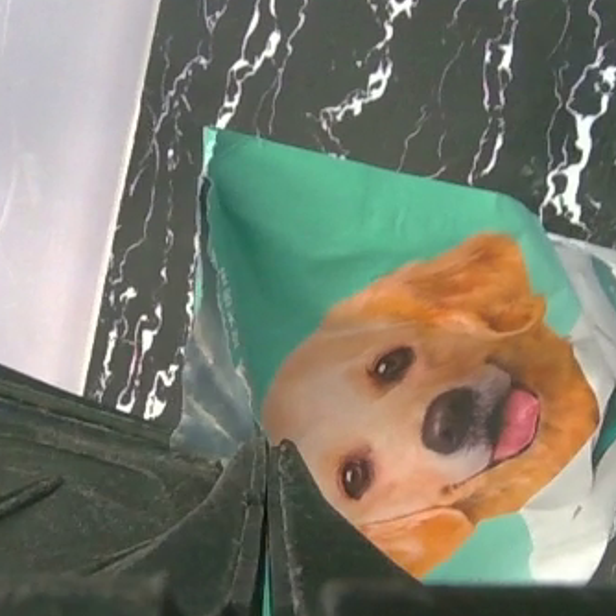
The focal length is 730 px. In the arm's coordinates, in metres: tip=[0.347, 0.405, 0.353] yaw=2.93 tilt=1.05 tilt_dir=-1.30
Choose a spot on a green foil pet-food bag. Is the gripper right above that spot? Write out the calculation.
Green foil pet-food bag: pixel (449, 356)
Where the gripper would land: (404, 439)
Gap right in the picture ~ 0.006 m
Gap up in the picture ~ 0.023 m
Picture right, in the arm's axes = (cos(yaw), sin(yaw)) = (cos(2.93), sin(2.93)) = (-0.978, 0.210)
Picture up, in the arm's axes = (-sin(yaw), cos(yaw)) = (-0.210, -0.978)
Move = gap right * picture right + gap up * picture up = 0.006 * (-0.978, 0.210) + 0.023 * (-0.210, -0.978) = (-0.011, -0.021) m
New position = tip + move = (0.347, 0.405) + (-0.011, -0.021) = (0.336, 0.384) m
Length of the move = sqrt((-0.011)**2 + (-0.021)**2) = 0.024 m
Lined up (within 0.02 m)? 0.024 >= 0.02, so no
